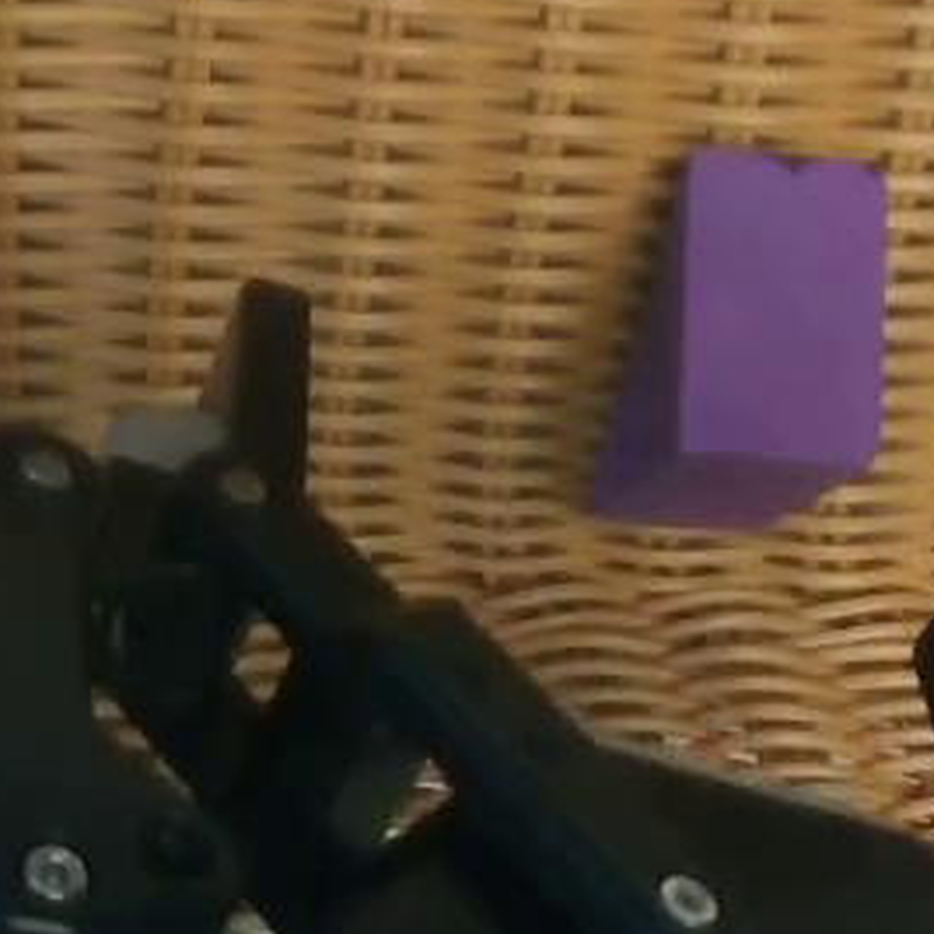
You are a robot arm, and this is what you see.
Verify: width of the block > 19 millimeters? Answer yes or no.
yes
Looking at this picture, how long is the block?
54 millimeters
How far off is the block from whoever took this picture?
289 millimeters
